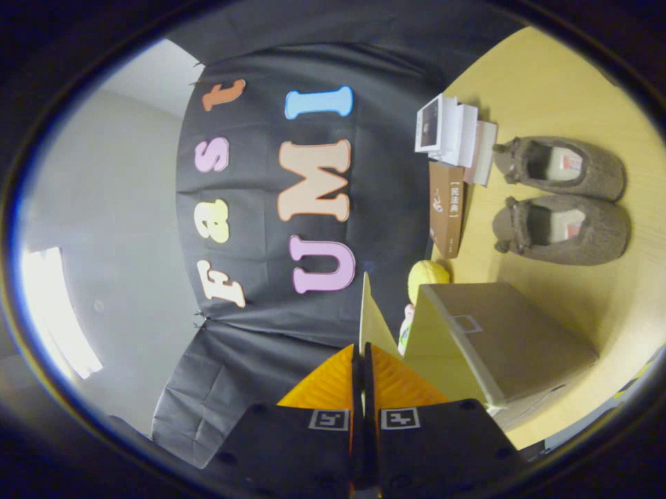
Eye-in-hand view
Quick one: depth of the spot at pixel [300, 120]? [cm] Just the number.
84.0
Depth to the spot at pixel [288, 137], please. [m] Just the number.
0.875
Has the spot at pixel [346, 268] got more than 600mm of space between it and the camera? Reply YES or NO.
YES
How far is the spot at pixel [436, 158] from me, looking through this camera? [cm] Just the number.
54.0
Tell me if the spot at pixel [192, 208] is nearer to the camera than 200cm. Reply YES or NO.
YES
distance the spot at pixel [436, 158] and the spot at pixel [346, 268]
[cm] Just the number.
65.6
